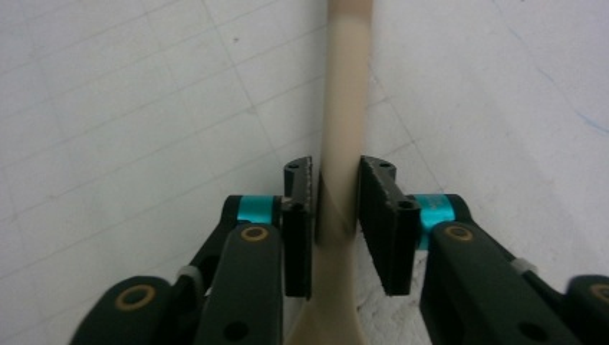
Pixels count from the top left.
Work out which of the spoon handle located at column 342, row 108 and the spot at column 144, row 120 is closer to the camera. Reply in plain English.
Of the spoon handle located at column 342, row 108 and the spot at column 144, row 120, nearest the camera position is the spoon handle located at column 342, row 108.

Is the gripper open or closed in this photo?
Closed on an object

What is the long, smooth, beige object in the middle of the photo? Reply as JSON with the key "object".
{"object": "utensil handle"}

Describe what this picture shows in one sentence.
A black gripper with teal bands holds a long beige handle that widens at the bottom, over a pale surface marked with thin lines.

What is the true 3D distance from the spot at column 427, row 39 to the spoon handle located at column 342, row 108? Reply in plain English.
The distance separating the spot at column 427, row 39 and the spoon handle located at column 342, row 108 is roughly 57 mm.

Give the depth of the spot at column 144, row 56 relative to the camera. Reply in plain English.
The estimated depth of the spot at column 144, row 56 from the camera is 125 mm.

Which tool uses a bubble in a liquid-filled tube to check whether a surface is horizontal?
A spirit level uses a bubble to check whether a surface is horizontal.

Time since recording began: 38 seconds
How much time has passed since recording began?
38 seconds

